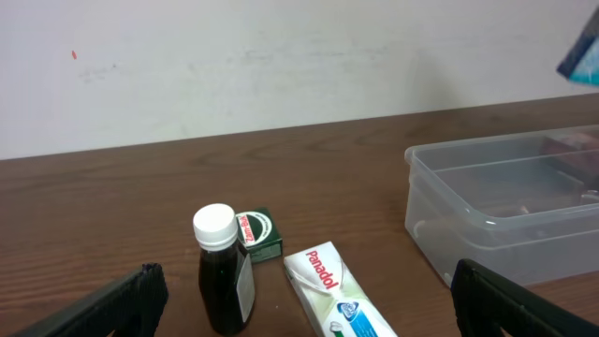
In gripper coordinates, the offset from the fingertips to the bottle seen at (226,281) is 54 mm to the left, 97 mm down and 91 mm forward.
In gripper coordinates, the offset from the fingertips to the white Panadol box seen at (343,316) is 32 mm to the right, 130 mm down and 87 mm forward.
The approach-axis offset between the TCP and the small green box seen at (260,239) is 179 mm.
